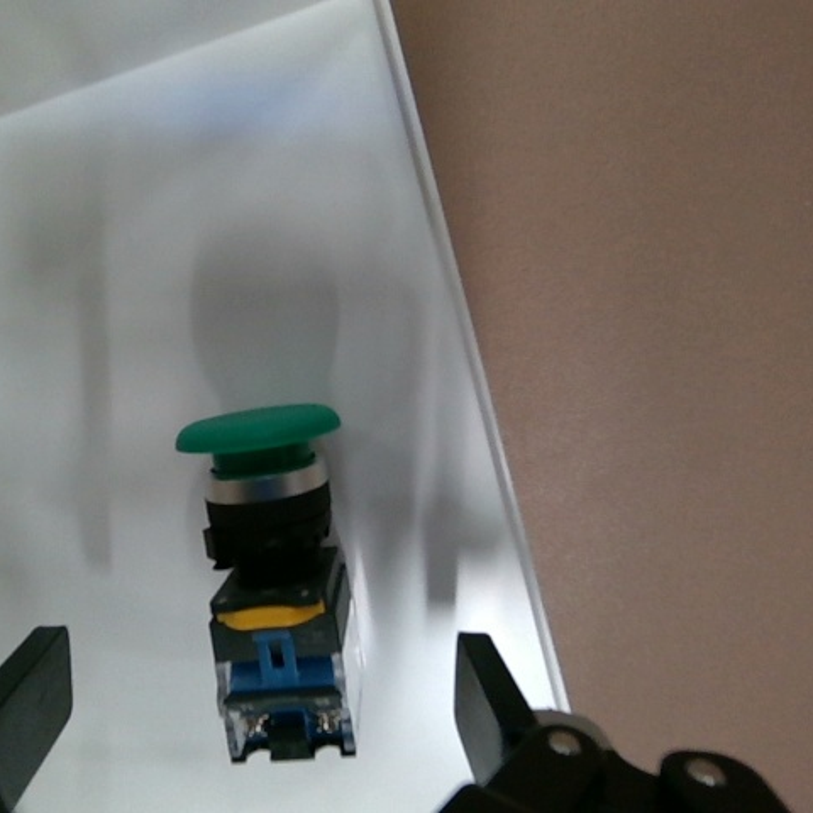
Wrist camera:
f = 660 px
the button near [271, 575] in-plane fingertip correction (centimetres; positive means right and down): (+0.1, -2.3)
